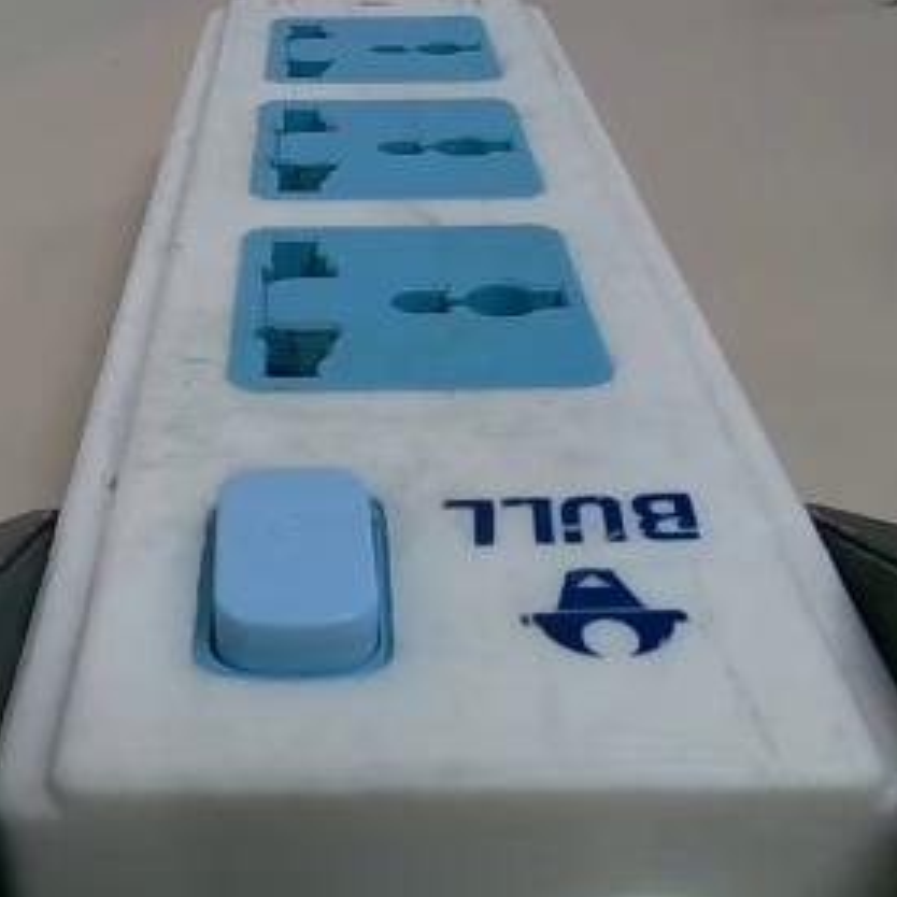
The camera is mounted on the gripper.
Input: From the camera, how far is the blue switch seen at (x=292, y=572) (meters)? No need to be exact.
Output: 0.08
